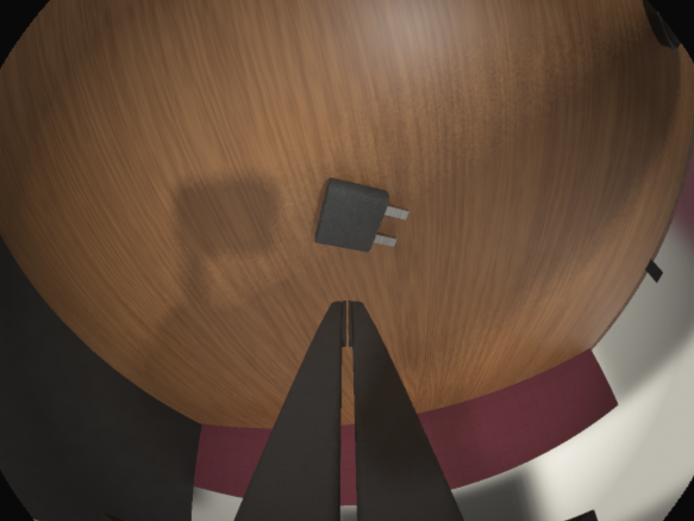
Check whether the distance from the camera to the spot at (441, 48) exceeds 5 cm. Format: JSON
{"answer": true}
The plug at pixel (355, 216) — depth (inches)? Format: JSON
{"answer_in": 6}
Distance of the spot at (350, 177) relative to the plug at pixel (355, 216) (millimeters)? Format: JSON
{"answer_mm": 25}
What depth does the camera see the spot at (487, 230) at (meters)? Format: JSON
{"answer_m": 0.18}
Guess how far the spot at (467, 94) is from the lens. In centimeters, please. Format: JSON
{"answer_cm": 12}
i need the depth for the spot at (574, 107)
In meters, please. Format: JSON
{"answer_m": 0.11}
